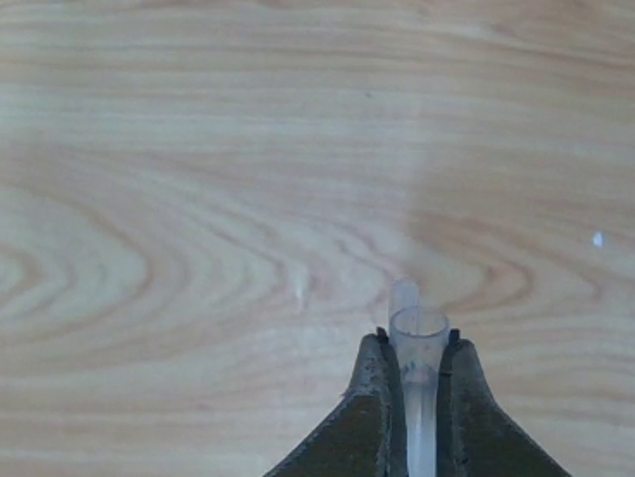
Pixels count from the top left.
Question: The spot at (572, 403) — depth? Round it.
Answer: Roughly 19 cm

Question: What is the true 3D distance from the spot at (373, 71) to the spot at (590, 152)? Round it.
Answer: Roughly 6 cm

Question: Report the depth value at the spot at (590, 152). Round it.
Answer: Roughly 18 cm

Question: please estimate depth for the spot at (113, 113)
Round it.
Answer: Roughly 20 cm

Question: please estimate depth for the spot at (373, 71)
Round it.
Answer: Roughly 19 cm

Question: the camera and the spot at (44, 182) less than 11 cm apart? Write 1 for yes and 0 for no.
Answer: 0

